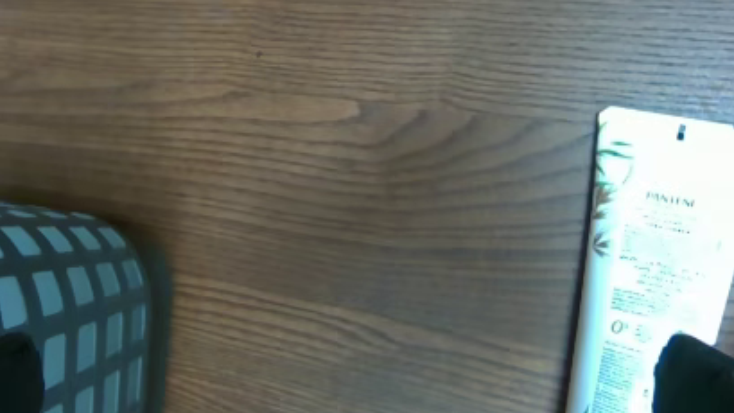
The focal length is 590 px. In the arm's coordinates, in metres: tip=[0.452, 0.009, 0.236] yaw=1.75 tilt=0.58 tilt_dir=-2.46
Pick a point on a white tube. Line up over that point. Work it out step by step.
White tube: at (682, 167)
Spot straight below the gripper: (469, 241)
Gap right in the picture ≈ 0.103 m
Gap up in the picture ≈ 0.040 m
Picture right, in the arm's axes = (cos(yaw), sin(yaw)) = (cos(1.75), sin(1.75)) = (-0.178, 0.984)
Picture up, in the arm's axes = (-sin(yaw), cos(yaw)) = (-0.984, -0.178)
Move = gap right · picture right + gap up · picture up = 0.103 · (-0.178, 0.984) + 0.040 · (-0.984, -0.178) = (-0.058, 0.094) m
New position = tip + move = (0.452, 0.009) + (-0.058, 0.094) = (0.394, 0.103) m
Distance to move = √((-0.058)² + 0.094²) = 0.110 m
Lined up to begin with (within 0.02 m)? 0.110 ≥ 0.02, so no
